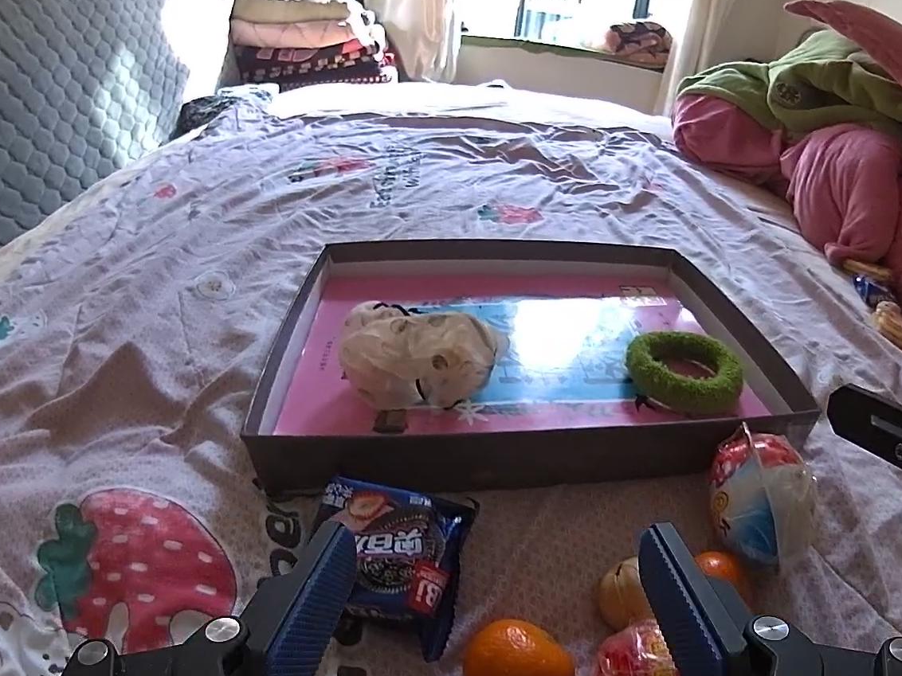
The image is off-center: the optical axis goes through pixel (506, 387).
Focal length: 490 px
Query: camera frame is x right, y down, z forward. where is the cream scrunchie, in millimeters?
Result: (-40, -20, 224)
Query: position of the blue cookie packet wrt camera, x right, y down, z forward, units millimeters?
Result: (-37, 58, 166)
Query: Tell me the x, y and z of the wrapped red-and-white ball as seen from the camera, in millimeters, with x right, y down, z forward.
Result: (106, 41, 181)
